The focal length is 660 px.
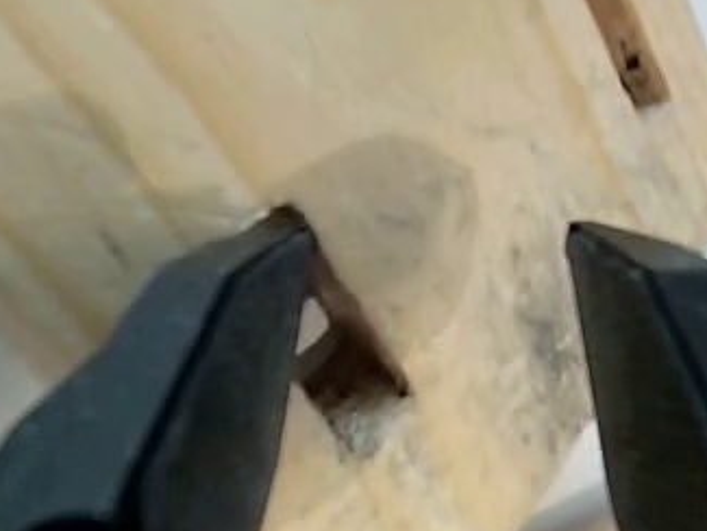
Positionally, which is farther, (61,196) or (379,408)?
(379,408)

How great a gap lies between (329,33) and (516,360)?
0.217ft

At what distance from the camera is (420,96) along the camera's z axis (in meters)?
0.107

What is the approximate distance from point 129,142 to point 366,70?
0.038 metres

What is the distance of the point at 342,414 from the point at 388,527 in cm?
2.0

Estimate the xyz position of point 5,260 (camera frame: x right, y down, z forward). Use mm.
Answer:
(-40, -1, 80)

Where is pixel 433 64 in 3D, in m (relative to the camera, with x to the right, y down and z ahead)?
(0.014, -0.034, 0.108)

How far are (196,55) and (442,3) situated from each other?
4.4 centimetres

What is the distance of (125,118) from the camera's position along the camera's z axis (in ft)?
0.281

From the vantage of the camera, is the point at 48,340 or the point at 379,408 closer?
the point at 48,340

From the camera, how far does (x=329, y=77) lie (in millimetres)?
99

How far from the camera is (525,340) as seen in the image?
0.121m

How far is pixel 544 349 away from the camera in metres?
0.124

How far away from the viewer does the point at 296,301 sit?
0.094 m

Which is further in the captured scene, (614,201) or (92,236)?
(614,201)

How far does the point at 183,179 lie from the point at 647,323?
60 millimetres

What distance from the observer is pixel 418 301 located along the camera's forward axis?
109 millimetres

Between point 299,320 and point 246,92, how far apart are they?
0.033 metres

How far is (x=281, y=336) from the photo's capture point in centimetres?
8.8

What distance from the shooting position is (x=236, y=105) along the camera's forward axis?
0.304 ft

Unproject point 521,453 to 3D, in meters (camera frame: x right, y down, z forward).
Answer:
(0.031, 0.035, 0.121)
